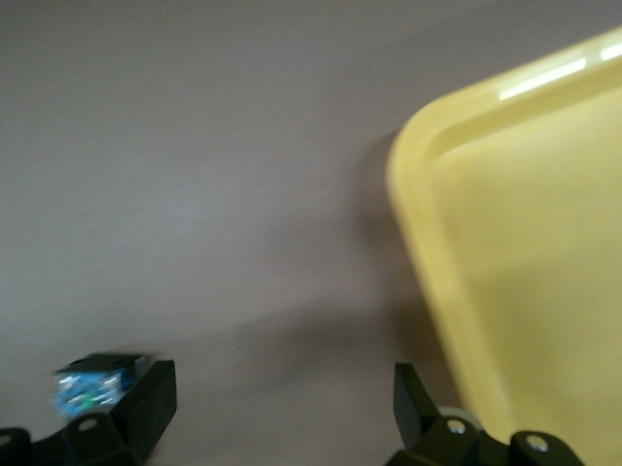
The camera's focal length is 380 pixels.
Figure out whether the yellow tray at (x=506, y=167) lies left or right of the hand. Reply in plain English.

Compared with the jaws, the yellow tray at (x=506, y=167) is off to the right.

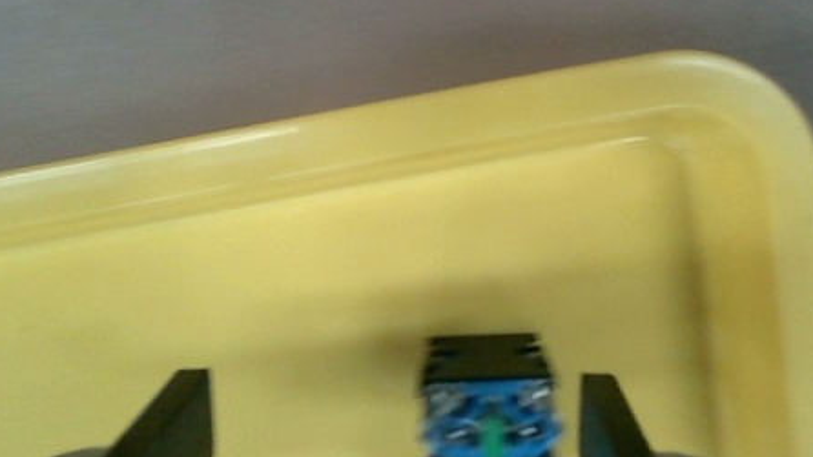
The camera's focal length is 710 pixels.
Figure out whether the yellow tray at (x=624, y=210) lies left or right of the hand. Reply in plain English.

Compared with the jaws, the yellow tray at (x=624, y=210) is off to the right.

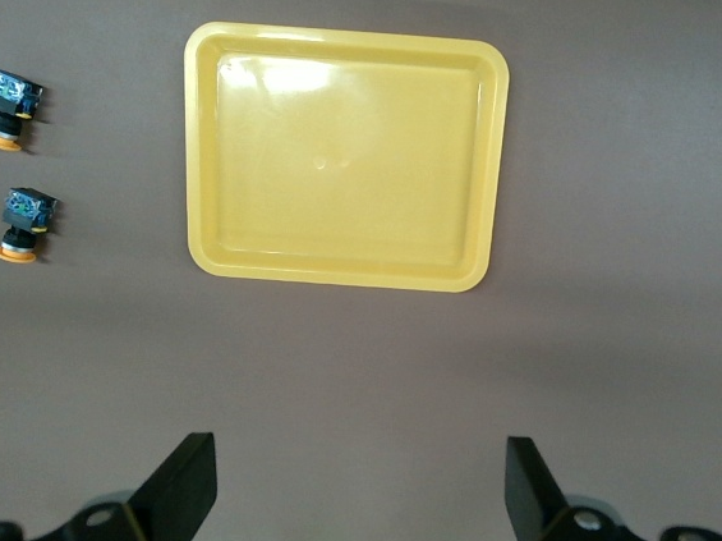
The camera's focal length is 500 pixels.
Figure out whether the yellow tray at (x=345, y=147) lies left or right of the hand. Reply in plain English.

Compared with the jaws, the yellow tray at (x=345, y=147) is off to the left.

